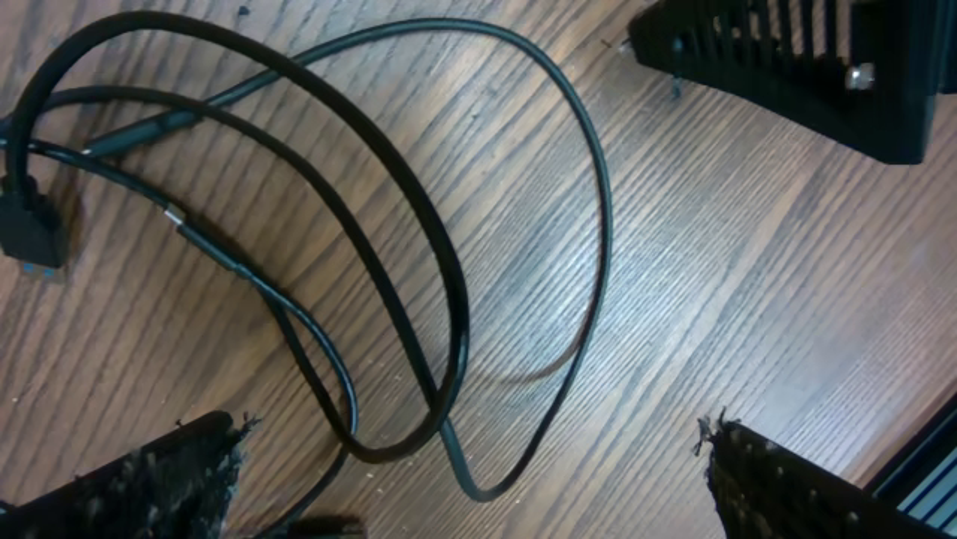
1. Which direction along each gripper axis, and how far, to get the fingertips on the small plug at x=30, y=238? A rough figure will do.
left by 152 mm / up by 10 mm / forward by 81 mm
